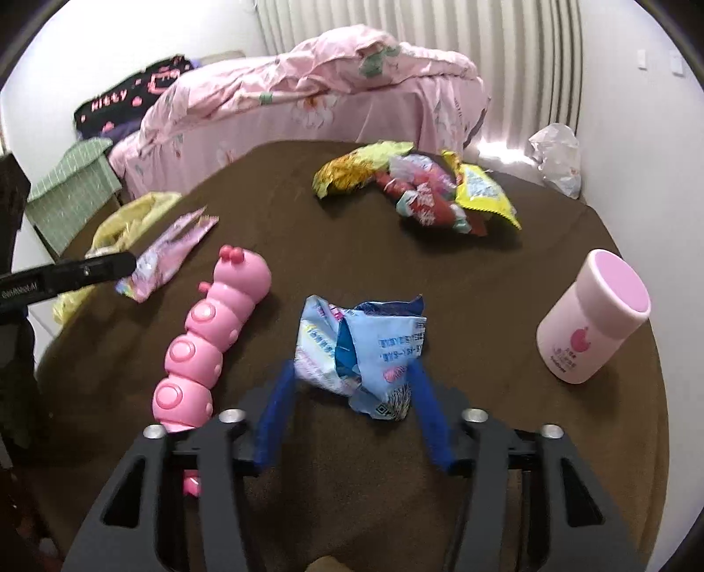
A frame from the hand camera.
Operator: At which pixel can you see a pink caterpillar toy, and how far away, in millimetres?
Robot: x=211, y=325, 129 millimetres
